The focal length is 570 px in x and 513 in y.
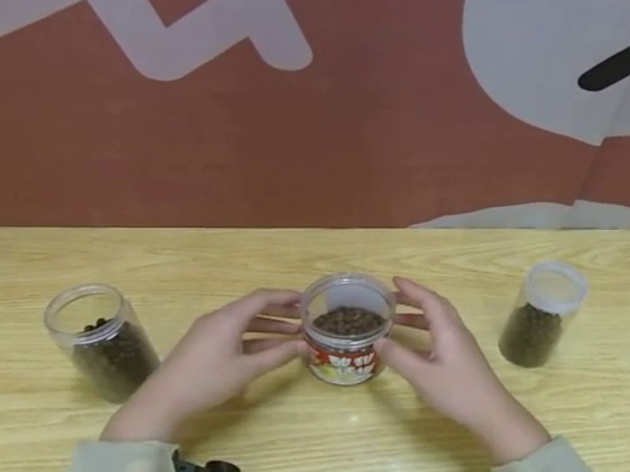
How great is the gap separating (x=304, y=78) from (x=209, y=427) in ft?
1.11

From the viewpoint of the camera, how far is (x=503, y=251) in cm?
63.3

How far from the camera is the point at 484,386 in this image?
1.336 ft

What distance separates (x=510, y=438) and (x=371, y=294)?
21.1 centimetres

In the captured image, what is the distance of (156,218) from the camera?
66.8cm

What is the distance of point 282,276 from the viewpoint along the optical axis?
0.62 meters

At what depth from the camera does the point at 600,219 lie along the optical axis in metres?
0.65

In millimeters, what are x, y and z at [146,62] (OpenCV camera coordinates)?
(-134, -158, 518)

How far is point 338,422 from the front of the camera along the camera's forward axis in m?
0.50

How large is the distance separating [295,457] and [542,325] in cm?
25.2

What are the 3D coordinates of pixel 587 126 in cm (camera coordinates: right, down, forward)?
(26.9, -12.3, 53.0)

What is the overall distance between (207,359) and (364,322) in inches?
5.98

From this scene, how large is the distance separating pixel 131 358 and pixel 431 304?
243mm

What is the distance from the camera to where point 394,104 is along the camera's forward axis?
0.53 metres

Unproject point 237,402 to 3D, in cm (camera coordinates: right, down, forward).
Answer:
(-6.4, 16.0, 51.8)

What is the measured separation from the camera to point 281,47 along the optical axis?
49.0 centimetres

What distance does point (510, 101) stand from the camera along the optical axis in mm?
516

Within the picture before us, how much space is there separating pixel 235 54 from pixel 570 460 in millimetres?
438
